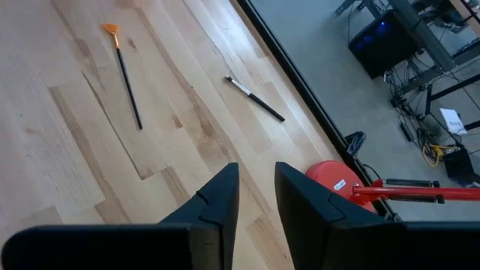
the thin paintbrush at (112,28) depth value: 36.9 centimeters
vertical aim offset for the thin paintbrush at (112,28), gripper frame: Up by 7.5 centimeters
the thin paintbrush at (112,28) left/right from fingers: Left by 20.3 centimeters
